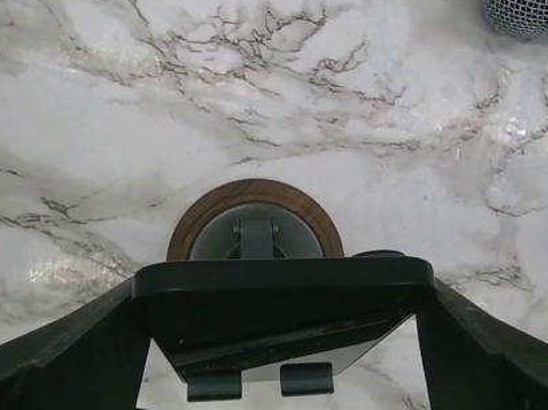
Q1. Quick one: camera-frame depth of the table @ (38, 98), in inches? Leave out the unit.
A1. 10.6

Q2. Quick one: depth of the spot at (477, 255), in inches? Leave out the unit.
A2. 11.3

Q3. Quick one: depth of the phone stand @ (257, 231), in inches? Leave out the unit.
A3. 10.0

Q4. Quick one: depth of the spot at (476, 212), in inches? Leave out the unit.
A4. 11.3

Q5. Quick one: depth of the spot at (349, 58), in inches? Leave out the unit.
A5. 10.8

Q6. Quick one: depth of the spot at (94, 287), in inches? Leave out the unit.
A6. 11.0

